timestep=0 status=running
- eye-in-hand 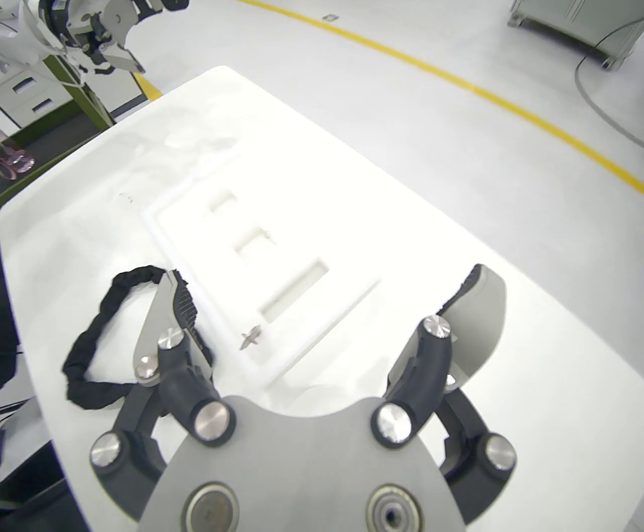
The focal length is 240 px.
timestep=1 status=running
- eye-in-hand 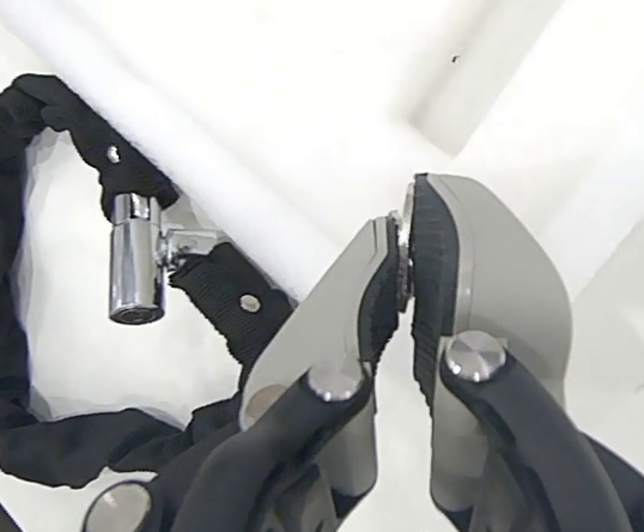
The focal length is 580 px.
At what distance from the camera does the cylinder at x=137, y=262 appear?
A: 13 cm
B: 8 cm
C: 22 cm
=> C
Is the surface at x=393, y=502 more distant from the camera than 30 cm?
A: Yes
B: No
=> B
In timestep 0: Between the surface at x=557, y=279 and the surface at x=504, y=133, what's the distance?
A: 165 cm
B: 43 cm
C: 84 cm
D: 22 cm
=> C
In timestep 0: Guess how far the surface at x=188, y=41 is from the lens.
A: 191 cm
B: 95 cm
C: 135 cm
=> A
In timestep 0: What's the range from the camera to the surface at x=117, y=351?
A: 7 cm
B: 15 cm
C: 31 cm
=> C
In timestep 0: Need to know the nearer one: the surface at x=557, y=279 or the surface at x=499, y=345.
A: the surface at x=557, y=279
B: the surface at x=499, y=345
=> B
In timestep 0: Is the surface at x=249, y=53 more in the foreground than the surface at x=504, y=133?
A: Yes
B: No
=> B
